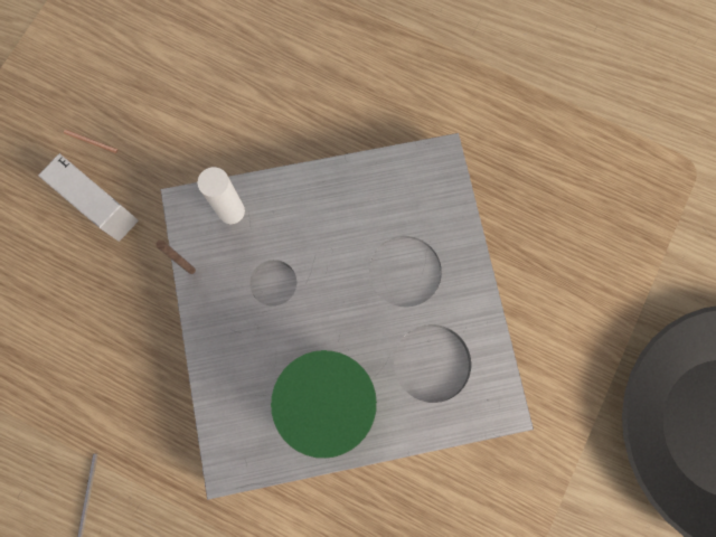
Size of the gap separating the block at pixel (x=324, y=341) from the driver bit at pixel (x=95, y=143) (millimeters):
58 millimeters
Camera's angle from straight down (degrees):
12°
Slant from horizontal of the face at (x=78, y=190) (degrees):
0°
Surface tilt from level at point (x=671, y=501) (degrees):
33°
